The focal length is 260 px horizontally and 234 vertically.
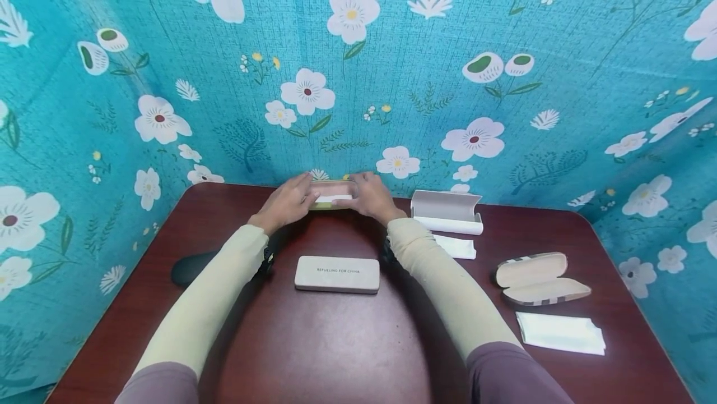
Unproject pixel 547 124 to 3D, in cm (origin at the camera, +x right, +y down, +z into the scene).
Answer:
(33.2, -14.8, 45.4)

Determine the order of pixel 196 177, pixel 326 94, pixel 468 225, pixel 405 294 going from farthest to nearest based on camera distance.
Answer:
1. pixel 196 177
2. pixel 468 225
3. pixel 405 294
4. pixel 326 94

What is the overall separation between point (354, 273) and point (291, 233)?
0.18 metres

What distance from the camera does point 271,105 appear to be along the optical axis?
47.5cm

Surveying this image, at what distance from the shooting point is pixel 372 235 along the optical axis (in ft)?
2.00

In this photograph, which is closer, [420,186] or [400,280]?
[400,280]

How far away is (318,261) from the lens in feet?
1.69

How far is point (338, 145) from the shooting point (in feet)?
1.81

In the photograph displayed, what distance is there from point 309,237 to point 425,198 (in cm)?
29.5

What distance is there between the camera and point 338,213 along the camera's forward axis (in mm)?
625

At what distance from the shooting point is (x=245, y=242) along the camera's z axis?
399 mm

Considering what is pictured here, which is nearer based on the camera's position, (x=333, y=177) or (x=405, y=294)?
(x=405, y=294)

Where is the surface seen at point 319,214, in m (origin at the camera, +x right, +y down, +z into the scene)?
(-0.078, 0.032, 0.618)

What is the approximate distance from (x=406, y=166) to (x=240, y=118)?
0.36 m

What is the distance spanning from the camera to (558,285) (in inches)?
20.06

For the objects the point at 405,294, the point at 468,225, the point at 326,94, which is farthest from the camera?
the point at 468,225

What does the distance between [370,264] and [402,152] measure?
10.38 inches

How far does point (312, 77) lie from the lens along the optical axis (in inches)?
17.08

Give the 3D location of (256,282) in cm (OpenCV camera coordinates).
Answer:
(-18.7, 17.2, 51.0)

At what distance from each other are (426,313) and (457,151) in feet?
1.18

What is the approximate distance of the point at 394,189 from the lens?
2.146 ft

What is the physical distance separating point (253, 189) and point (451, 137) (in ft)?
1.70

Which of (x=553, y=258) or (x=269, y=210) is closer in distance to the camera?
(x=269, y=210)
